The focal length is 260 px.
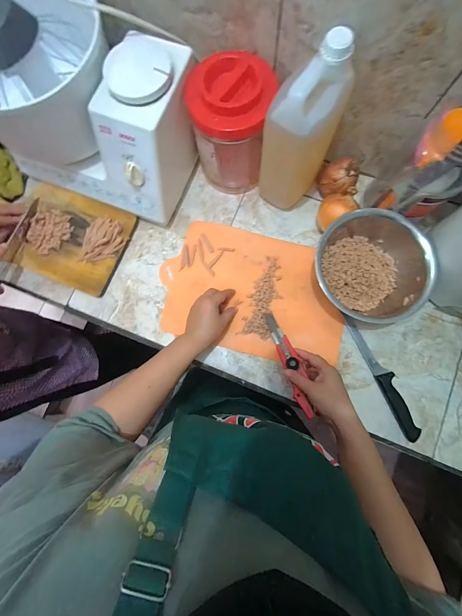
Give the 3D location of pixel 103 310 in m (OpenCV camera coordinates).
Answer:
(-0.260, 0.004, 0.526)

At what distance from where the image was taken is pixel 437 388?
1.562 feet

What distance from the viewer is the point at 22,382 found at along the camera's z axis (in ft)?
1.942

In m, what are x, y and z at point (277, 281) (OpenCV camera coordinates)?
(0.092, -0.054, 0.516)

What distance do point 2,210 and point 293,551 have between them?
2.295 ft

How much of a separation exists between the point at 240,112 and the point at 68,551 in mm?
516

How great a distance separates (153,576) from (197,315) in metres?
0.328

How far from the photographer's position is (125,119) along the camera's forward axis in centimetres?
38.6

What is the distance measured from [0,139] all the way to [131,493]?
630 millimetres

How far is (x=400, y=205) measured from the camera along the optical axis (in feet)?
1.503

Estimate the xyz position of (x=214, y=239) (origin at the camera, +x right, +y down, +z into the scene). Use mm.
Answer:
(-33, -141, 529)

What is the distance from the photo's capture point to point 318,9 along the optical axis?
331 mm

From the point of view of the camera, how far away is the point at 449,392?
0.474 m

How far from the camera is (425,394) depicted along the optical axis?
474 mm

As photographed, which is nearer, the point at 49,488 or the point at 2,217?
the point at 49,488

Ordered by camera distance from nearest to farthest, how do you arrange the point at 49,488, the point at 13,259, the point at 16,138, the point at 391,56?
the point at 49,488
the point at 391,56
the point at 16,138
the point at 13,259

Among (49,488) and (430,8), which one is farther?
(430,8)

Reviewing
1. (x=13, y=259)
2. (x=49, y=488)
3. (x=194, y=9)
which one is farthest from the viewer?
(x=13, y=259)

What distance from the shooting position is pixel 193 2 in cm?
37.7

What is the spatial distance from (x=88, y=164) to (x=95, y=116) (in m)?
0.107

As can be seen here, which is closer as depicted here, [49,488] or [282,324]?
[49,488]

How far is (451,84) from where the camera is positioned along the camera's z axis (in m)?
0.349
